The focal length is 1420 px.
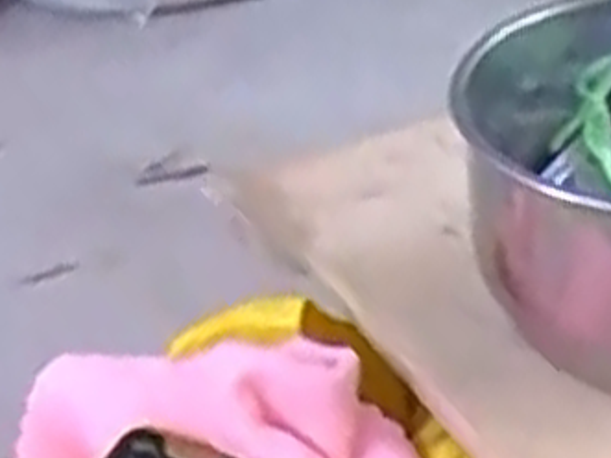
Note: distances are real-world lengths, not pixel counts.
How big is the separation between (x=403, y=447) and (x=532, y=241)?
0.311ft

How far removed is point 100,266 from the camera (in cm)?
159.5

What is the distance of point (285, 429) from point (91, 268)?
1118mm

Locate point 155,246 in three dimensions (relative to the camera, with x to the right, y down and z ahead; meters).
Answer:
(-0.172, 0.020, 1.634)

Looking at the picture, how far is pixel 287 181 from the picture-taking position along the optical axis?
636 millimetres

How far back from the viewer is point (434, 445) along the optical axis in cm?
52.5

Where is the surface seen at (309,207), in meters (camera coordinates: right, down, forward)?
(0.002, -0.009, 0.621)

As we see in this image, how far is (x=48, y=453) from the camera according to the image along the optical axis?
52.3cm

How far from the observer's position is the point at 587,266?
480 millimetres

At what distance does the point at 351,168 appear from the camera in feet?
2.12

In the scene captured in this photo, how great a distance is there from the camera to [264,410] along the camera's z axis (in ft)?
1.61

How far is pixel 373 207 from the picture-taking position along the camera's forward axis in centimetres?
61.2

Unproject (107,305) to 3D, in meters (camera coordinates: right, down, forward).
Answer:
(-0.223, 0.087, 1.605)

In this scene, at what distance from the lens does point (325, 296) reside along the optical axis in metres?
0.60

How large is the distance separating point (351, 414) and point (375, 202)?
13.2cm
